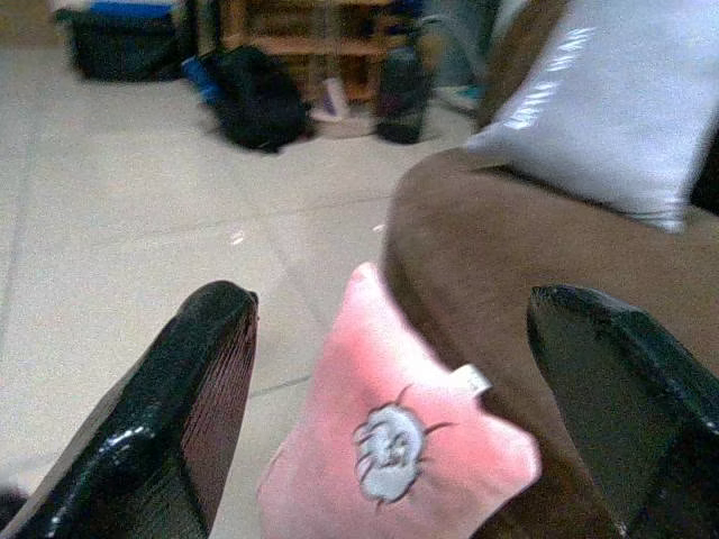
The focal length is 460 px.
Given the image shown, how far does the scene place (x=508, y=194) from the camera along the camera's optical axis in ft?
1.85

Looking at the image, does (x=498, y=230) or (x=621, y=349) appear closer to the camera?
(x=621, y=349)

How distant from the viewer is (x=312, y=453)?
44.9 centimetres

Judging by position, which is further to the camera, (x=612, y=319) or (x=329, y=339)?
(x=329, y=339)

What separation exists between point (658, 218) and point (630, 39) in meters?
0.21

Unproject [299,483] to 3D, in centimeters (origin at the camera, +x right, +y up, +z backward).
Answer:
(-6.3, -22.3, -46.6)

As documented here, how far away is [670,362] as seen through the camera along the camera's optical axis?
65 mm

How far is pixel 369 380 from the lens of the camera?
40.1cm

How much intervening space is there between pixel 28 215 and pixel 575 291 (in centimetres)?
136.1

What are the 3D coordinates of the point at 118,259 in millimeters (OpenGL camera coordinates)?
(-543, 16, -1011)

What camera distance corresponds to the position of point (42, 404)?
713 mm

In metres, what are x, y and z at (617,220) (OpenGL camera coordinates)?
(0.302, 0.055, -0.533)

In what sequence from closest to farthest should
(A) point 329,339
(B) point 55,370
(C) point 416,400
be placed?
(C) point 416,400 < (A) point 329,339 < (B) point 55,370

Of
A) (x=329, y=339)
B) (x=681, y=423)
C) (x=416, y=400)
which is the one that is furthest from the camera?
(x=329, y=339)

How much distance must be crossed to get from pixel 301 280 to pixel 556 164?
61.0 centimetres

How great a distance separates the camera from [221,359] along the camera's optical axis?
0.07 meters

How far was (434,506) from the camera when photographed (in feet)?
1.11

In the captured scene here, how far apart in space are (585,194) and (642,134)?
0.288ft

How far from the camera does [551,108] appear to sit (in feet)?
1.83

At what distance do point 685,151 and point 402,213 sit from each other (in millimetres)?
337

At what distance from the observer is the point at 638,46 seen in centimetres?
52.5

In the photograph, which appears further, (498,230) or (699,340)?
(498,230)

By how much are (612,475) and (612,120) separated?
0.56 metres
